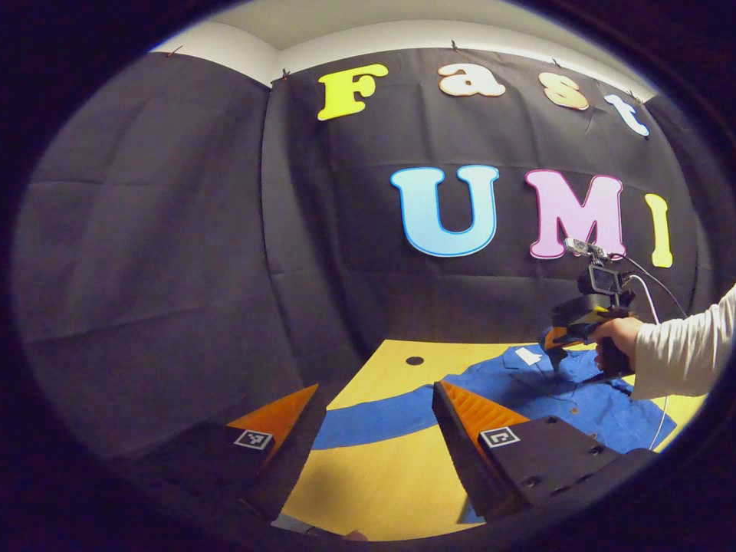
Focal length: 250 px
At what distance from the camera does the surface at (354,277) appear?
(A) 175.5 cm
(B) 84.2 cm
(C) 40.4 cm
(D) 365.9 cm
B
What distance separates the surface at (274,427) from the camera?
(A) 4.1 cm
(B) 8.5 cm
B
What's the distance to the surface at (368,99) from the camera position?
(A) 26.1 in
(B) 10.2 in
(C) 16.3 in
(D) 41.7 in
A
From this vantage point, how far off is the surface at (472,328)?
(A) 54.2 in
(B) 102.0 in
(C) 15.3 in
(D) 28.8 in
D
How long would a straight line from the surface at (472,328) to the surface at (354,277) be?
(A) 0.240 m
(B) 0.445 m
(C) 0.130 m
B
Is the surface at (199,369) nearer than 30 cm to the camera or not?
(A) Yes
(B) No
B
